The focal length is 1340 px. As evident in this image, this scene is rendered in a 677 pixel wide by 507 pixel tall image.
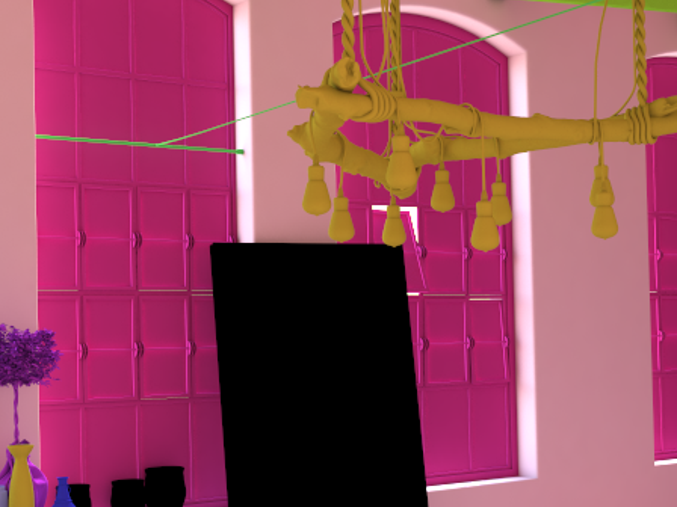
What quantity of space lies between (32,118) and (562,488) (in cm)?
413

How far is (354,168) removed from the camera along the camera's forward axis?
17.8 ft

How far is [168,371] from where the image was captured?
754 centimetres

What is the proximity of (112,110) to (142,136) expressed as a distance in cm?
21

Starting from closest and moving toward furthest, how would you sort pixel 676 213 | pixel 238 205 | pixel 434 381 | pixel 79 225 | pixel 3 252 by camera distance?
pixel 3 252 → pixel 79 225 → pixel 238 205 → pixel 434 381 → pixel 676 213

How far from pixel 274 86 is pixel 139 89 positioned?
0.75 metres

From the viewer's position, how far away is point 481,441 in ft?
28.5

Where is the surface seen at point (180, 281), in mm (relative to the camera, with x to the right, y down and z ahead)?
(-869, 158, 7625)

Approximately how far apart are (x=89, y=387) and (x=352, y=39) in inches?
138

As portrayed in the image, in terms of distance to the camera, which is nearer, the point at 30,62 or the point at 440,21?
the point at 30,62

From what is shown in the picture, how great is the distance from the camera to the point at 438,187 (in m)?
5.62

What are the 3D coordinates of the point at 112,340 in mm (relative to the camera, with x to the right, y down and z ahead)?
(-1201, 470, 7392)

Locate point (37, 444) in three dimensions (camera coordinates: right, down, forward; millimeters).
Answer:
(-1494, 959, 6909)

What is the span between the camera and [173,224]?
7.62 metres

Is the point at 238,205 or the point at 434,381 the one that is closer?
the point at 238,205

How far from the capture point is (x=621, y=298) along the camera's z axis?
915 centimetres

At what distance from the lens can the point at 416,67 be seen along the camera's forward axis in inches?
338

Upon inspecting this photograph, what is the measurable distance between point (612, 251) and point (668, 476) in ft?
5.48

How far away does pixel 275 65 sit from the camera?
779 centimetres

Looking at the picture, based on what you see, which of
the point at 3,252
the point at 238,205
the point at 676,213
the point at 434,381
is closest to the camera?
the point at 3,252

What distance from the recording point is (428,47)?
8661mm

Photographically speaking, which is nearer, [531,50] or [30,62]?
[30,62]

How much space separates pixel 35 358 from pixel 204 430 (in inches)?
55.6
